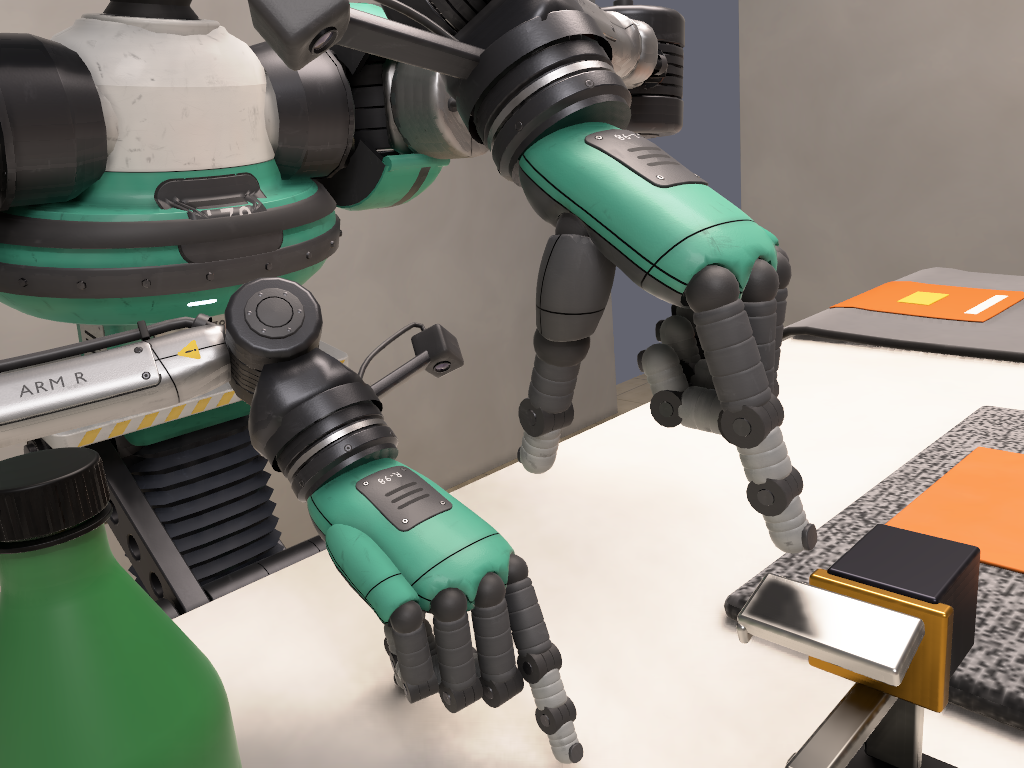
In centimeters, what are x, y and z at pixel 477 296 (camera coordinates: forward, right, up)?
(271.5, -11.2, 28.4)

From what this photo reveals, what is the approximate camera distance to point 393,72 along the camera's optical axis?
0.776 metres

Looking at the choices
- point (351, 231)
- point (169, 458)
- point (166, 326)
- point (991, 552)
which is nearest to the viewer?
point (166, 326)

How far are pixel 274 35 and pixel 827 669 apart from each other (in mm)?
313

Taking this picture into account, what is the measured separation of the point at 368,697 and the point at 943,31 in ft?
7.618

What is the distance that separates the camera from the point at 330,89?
29.02 inches

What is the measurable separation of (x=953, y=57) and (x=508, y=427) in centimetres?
168.9

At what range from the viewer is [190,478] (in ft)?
2.615

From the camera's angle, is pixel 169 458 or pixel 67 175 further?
pixel 169 458

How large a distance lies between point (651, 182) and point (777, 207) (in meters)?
2.462

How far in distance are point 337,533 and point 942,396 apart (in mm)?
739

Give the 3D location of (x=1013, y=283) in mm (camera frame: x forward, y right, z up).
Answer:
(1358, 813, 163)

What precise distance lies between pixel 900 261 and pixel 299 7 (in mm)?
2414

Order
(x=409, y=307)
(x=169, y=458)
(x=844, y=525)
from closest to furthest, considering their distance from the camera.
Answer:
(x=844, y=525), (x=169, y=458), (x=409, y=307)

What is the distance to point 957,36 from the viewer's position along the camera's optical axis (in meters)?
2.132

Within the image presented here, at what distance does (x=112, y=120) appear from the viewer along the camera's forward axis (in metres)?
0.622

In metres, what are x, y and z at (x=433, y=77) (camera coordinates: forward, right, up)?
(0.739, -0.069, 0.270)

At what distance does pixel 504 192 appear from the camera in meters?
2.742

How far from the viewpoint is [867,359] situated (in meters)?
1.060

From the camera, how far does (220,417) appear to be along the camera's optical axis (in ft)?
2.659

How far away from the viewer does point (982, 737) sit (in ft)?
1.330

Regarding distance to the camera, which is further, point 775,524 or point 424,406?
point 424,406

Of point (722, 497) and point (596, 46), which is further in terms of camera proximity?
point (722, 497)
